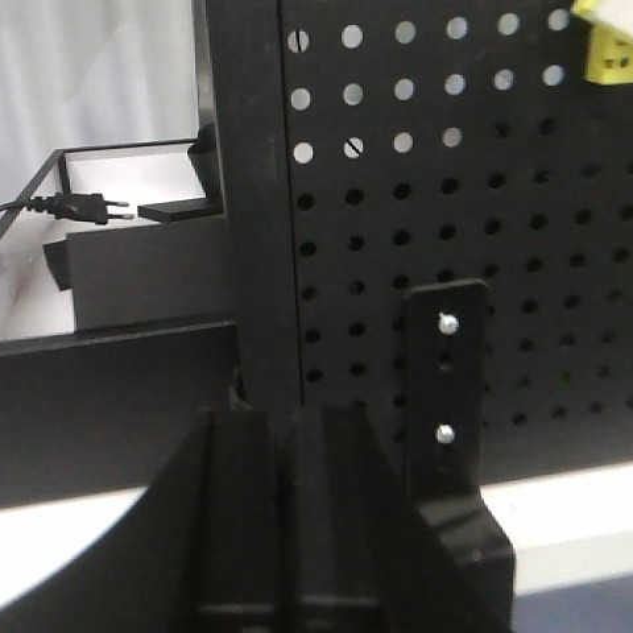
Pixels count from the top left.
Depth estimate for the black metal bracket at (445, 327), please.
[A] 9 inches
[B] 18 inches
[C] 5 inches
A
